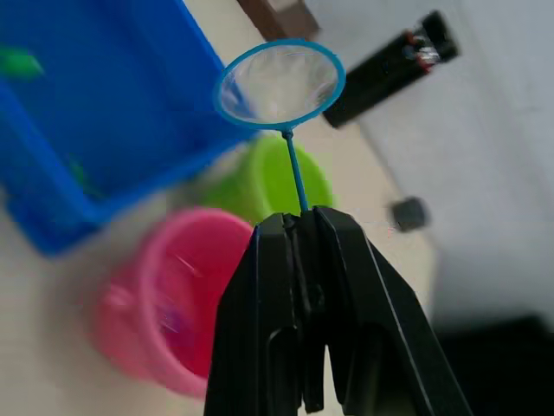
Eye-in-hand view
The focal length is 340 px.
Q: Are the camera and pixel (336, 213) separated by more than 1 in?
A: yes
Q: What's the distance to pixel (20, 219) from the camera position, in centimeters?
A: approx. 21.6 cm
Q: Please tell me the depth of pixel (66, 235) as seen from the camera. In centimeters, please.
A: approx. 21.5 cm
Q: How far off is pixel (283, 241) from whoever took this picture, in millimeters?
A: approx. 72 mm
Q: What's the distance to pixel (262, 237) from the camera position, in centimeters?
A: approx. 7.3 cm
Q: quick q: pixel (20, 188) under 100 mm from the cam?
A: no
